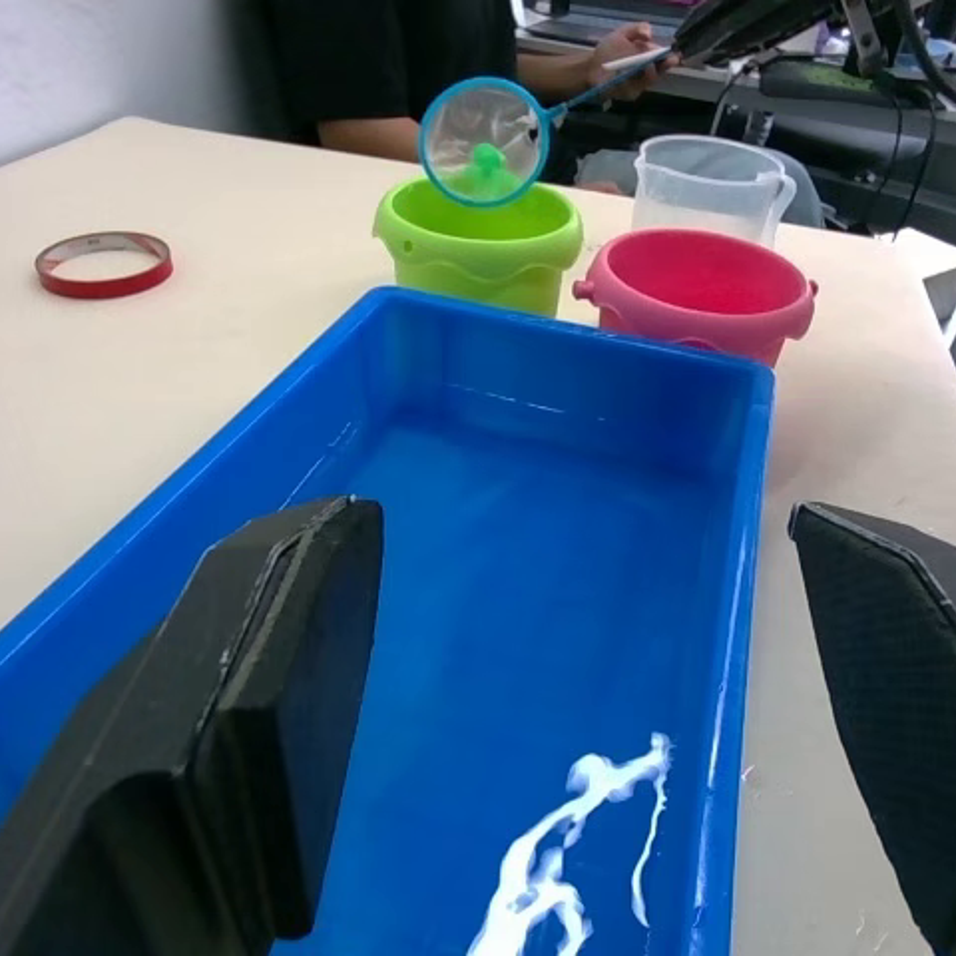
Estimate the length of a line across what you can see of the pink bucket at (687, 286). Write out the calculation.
Actual size ≈ 11.3 cm
Edge pixels: (592, 265), (812, 315)
Apparent size = √((812 - 592)² + (315 - 265)²) = 226 px
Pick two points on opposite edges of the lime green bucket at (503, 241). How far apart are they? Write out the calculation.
Actual size ≈ 11.4 cm
Edge pixels: (377, 216), (576, 256)
Apparent size = √((576 - 377)² + (256 - 216)²) = 203 px
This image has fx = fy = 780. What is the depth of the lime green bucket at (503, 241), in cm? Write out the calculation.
Depth = focal length × actual size / apparent size = 780 × 11.4 / 203 = 43.8 cm
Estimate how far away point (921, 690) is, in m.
0.068
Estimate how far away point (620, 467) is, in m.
0.395
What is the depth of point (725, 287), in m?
0.448
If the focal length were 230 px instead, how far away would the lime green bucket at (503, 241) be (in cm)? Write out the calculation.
Depth = focal length × actual size / apparent size = 230 × 11.4 / 203 = 12.9 cm
